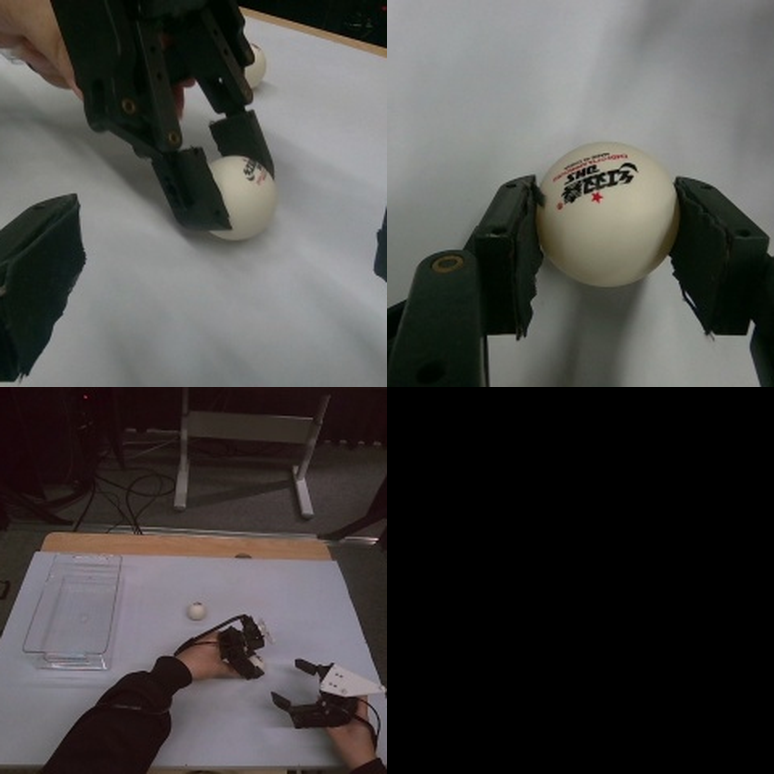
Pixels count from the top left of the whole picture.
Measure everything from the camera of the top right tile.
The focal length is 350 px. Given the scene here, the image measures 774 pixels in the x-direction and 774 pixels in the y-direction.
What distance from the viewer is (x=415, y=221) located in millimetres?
117

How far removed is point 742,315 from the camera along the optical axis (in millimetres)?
70

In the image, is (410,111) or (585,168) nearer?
(585,168)

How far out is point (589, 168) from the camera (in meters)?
0.074

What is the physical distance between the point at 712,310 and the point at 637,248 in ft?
0.063

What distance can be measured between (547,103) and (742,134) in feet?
0.250

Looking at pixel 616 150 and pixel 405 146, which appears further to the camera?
pixel 405 146

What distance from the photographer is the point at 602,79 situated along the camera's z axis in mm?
136

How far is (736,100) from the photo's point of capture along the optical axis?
5.50 inches

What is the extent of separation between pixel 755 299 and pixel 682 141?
77 millimetres

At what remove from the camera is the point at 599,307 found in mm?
117

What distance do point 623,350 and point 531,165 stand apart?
70 mm

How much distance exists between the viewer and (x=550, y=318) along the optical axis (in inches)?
4.52

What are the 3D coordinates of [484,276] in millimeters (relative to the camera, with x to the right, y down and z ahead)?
(-19, 17, 70)

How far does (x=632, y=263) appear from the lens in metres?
0.077

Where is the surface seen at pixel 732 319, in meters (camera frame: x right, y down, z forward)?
(0.031, 0.026, 0.071)
